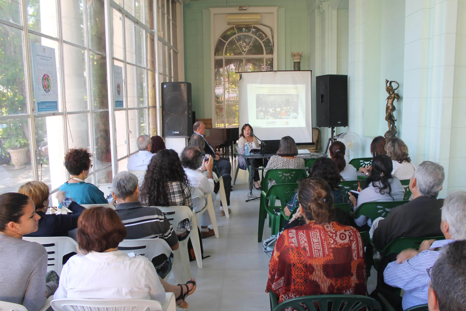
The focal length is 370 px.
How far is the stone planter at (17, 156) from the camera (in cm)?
270.3
